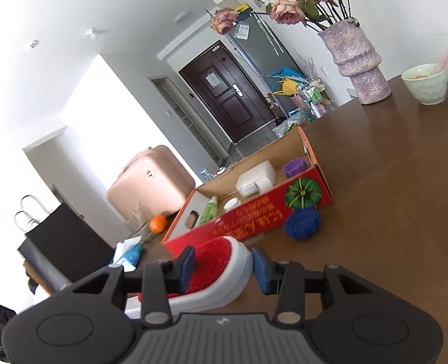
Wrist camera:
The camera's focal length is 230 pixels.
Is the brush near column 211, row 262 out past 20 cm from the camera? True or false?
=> false
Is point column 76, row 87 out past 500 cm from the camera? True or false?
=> false
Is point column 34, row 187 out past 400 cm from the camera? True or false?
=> false
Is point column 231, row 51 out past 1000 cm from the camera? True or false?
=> false
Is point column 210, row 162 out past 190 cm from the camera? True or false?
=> true
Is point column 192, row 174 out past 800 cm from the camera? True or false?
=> false
